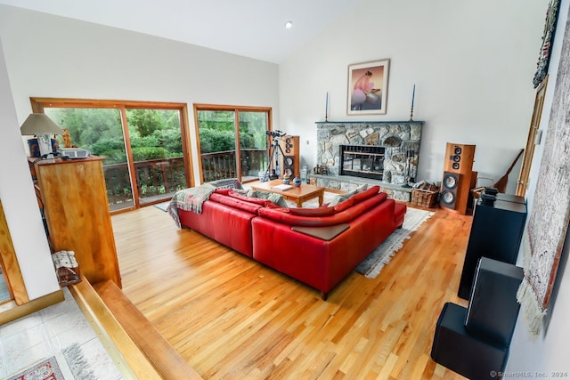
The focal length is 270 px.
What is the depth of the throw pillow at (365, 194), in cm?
311.3
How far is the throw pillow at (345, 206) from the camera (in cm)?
275.8
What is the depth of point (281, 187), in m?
4.523
